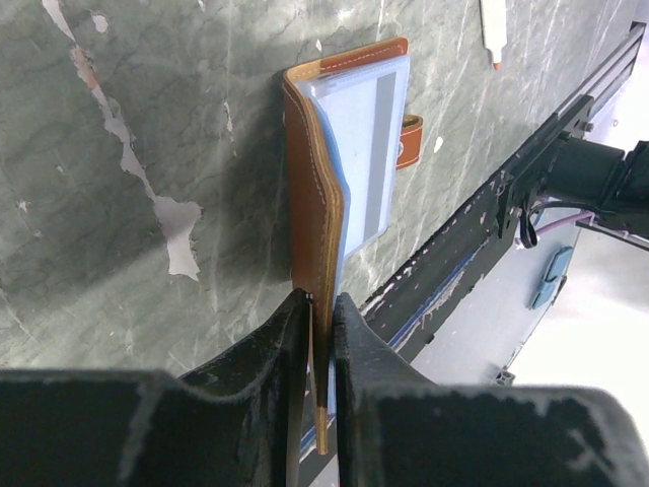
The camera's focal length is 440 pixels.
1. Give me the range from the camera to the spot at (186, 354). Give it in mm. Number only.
185
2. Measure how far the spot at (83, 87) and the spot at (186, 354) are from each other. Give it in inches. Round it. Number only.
4
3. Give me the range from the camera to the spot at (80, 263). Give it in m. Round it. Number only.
0.14
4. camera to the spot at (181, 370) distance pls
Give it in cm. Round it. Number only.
19
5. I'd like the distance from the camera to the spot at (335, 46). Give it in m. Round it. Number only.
0.18
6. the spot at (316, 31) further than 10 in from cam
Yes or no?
No.
